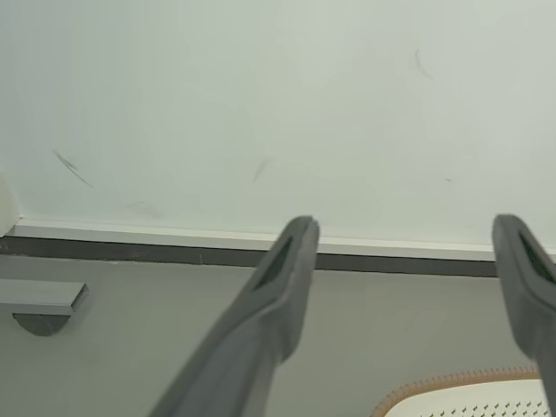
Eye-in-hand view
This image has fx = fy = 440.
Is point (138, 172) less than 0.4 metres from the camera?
No.
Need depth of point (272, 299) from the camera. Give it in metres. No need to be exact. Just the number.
0.08
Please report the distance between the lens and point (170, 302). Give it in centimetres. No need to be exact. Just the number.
73
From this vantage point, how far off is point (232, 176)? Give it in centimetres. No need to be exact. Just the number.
68
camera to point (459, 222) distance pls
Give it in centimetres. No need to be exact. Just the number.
66
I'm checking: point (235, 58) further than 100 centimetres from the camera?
No.
